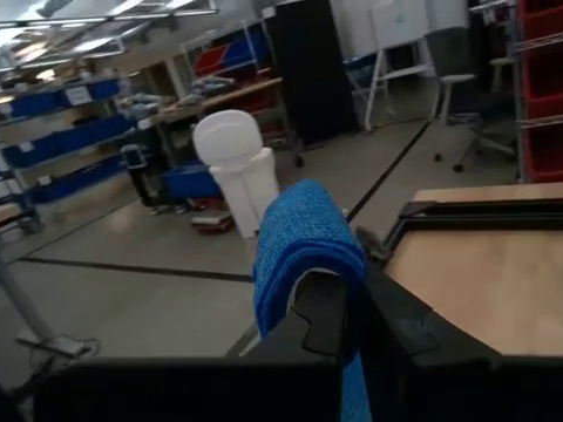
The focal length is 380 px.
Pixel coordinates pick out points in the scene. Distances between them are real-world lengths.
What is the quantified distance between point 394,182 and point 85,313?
2311mm

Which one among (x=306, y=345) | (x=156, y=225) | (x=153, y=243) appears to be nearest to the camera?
(x=306, y=345)

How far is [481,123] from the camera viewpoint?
2.74 meters

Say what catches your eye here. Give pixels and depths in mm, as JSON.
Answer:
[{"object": "bandage", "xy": [305, 239], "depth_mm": 96}]

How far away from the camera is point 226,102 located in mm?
3528

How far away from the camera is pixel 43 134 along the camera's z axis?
4778 mm

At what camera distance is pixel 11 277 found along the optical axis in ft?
7.04

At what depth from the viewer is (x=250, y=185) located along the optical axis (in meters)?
2.63

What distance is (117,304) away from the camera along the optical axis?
2.46m

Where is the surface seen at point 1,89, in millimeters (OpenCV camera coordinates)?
(-3138, -1370, 4571)

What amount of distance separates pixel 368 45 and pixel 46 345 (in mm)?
4252

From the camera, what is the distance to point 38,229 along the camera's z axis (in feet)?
15.75

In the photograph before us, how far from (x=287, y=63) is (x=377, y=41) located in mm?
1116

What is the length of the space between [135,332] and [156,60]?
15.137ft

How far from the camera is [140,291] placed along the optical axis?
2546 millimetres

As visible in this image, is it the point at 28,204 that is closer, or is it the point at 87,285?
the point at 87,285

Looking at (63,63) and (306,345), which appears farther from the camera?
(63,63)

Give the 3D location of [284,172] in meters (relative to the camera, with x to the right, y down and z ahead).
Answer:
(0.041, -0.397, 3.986)
